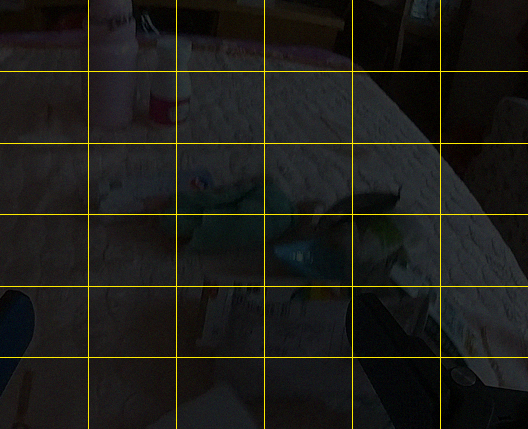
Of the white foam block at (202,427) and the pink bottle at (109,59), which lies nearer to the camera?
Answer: white foam block
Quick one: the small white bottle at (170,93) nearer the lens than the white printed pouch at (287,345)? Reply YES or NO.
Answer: NO
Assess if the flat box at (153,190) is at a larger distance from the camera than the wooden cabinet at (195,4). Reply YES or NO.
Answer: NO
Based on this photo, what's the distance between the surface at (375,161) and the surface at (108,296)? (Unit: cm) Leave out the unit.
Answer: 38.6
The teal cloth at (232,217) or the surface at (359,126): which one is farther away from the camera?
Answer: surface at (359,126)
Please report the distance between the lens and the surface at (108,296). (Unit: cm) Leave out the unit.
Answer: 25.7
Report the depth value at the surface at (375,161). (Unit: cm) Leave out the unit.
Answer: 49.8
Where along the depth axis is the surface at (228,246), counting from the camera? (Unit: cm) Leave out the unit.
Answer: 30.3
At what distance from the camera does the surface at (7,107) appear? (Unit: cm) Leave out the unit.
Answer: 40.0
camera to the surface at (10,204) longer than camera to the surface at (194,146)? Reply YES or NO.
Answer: NO
